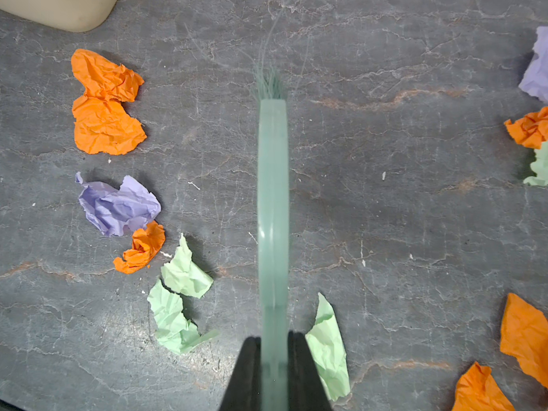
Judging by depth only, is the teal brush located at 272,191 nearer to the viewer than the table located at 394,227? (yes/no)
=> yes
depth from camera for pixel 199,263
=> Somewhere near 27.8 centimeters.
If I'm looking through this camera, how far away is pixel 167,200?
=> 28.9 centimeters from the camera.
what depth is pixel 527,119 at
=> It's roughly 27.8 centimeters from the lens.
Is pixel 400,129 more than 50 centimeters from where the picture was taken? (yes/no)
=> no
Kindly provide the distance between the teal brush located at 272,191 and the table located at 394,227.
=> About 23.5 centimeters.
